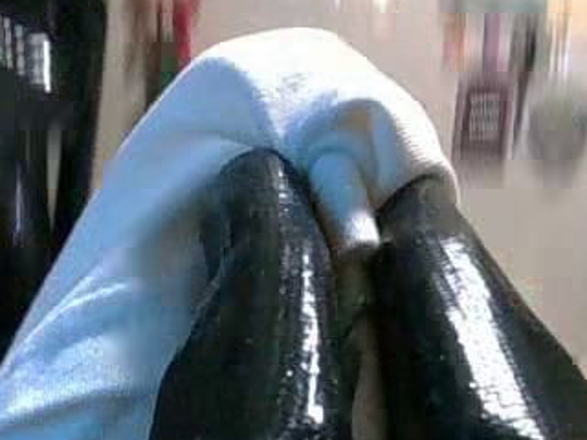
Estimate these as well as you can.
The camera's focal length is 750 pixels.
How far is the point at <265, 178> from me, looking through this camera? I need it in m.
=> 0.083
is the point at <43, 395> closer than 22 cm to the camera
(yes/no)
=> yes
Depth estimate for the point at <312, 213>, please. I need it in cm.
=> 8.0
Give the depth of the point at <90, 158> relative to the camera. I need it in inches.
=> 29.0
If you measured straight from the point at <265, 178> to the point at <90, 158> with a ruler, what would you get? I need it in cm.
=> 68.6
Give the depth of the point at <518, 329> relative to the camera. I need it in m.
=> 0.064
